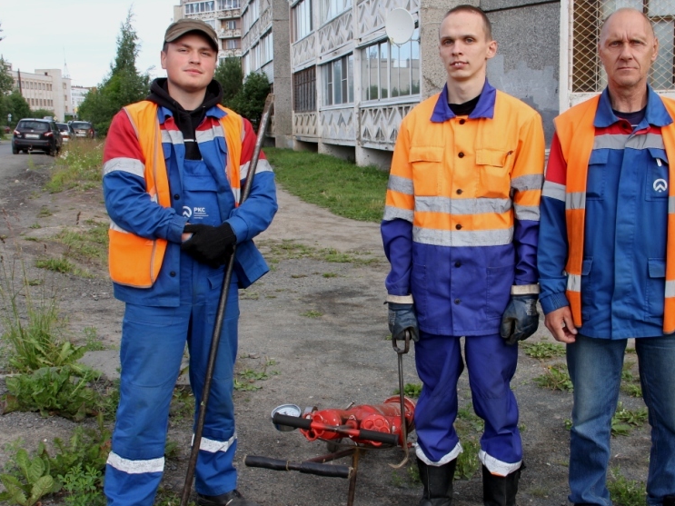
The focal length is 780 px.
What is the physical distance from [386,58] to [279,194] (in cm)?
507

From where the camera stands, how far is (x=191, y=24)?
3.31 metres

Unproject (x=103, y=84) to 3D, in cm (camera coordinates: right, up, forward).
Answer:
(-1945, 1397, 6671)

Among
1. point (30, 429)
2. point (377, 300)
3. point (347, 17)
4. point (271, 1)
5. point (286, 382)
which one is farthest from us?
point (271, 1)

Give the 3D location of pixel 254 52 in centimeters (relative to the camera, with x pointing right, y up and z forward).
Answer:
(-516, 1261, 4984)

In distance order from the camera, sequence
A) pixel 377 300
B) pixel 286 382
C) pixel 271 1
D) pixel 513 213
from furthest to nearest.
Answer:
1. pixel 271 1
2. pixel 377 300
3. pixel 286 382
4. pixel 513 213

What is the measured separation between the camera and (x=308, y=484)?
3.88m

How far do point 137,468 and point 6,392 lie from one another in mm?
1538

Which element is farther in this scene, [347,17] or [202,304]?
[347,17]

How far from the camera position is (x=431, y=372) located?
3292mm

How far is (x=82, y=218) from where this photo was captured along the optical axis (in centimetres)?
1193

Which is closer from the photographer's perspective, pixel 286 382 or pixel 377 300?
pixel 286 382

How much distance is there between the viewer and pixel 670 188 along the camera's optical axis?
2.91 meters

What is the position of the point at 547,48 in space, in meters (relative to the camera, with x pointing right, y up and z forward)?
(4.14, 4.03, 15.31)

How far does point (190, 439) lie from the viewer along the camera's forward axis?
422cm

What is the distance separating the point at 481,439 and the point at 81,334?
386 centimetres

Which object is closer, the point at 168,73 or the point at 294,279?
the point at 168,73

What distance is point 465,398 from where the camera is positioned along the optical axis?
4.98 meters

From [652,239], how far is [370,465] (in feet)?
6.25

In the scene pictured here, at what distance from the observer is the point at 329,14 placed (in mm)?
27347

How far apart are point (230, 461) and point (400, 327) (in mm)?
1026

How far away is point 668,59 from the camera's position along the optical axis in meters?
12.4

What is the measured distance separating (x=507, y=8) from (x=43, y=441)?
14.3 metres
